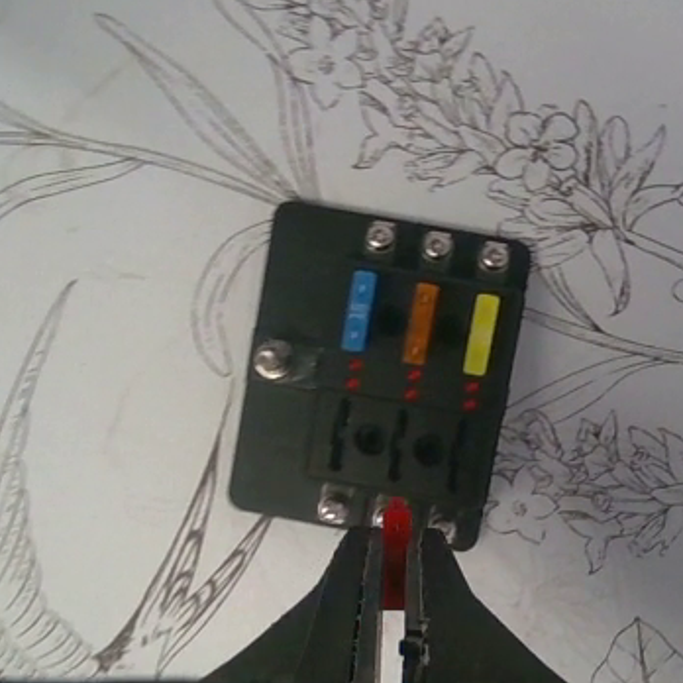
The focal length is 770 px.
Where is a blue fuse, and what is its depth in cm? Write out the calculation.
Pixel: (360, 311)
Opposite edges: (351, 352), (366, 271)
Span in the image = √((366 - 351)² + (352 - 271)²) = 82 px
Physical span ≈ 2.0 cm
Depth = focal length · physical span / span in the image = 770 · 2.0 / 82 = 18.8 cm
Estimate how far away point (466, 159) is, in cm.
20.8
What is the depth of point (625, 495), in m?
0.21
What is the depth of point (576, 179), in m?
0.21
